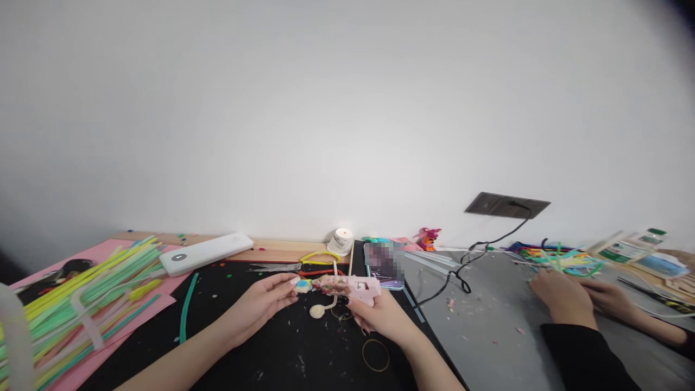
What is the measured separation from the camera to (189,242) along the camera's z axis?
0.410 m

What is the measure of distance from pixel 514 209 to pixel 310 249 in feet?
2.054

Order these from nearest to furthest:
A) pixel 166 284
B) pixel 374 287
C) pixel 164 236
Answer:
pixel 374 287
pixel 166 284
pixel 164 236

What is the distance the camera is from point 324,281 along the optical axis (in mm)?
277

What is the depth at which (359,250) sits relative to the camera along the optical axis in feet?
1.539

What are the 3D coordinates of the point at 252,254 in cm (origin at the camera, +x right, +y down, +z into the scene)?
(-22.7, 18.5, 40.9)

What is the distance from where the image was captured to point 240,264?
1.225 ft

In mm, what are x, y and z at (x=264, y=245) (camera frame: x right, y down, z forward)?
(-214, 169, 444)

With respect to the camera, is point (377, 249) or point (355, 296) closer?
point (355, 296)

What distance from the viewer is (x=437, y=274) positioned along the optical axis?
452 millimetres

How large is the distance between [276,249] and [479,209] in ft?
1.911

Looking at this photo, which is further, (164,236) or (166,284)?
(164,236)

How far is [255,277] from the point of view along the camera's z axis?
1.152 feet

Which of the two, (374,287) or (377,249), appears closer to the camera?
(374,287)

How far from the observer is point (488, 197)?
46.9 cm

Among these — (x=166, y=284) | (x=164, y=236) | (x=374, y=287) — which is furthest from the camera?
(x=164, y=236)

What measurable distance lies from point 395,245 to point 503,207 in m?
0.349

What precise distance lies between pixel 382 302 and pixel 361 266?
15.0 centimetres

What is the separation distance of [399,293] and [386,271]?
2.32 inches

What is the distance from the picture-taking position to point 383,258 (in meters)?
0.432

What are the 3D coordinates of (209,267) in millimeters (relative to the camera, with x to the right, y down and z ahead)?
(-285, 197, 354)

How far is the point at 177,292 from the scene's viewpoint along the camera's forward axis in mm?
297

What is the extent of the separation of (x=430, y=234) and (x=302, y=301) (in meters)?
0.403
